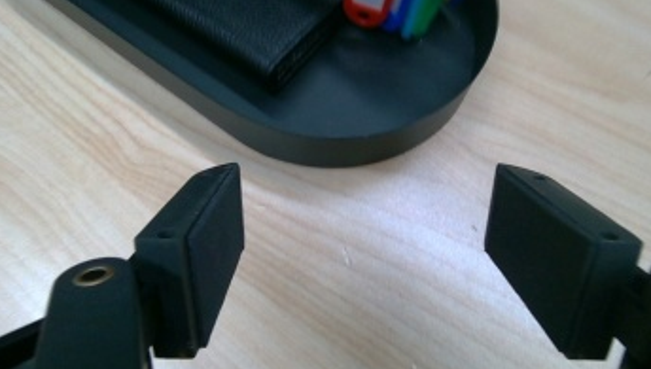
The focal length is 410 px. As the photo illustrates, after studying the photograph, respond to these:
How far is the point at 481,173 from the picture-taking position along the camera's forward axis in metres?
0.187

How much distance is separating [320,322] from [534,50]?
0.580 ft

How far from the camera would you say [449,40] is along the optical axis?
0.690 ft

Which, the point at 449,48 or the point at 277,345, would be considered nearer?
the point at 277,345

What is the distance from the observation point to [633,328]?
6.9cm

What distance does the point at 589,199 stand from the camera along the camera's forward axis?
0.603 ft

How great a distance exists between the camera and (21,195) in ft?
0.584

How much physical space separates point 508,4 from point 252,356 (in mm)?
221

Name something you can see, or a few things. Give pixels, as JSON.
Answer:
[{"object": "tray", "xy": [377, 131]}]

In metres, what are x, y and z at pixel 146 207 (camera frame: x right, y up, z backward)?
(-0.077, -0.010, -0.177)

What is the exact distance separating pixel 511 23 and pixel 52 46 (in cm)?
24.1

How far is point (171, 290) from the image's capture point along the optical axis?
73mm

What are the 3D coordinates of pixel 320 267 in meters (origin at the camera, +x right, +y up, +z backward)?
(-0.002, -0.034, -0.170)

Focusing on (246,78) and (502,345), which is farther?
(246,78)

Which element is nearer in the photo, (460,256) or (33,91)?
(460,256)

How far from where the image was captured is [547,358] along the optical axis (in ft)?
0.518

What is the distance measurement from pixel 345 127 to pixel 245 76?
0.175 feet

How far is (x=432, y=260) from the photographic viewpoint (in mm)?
172
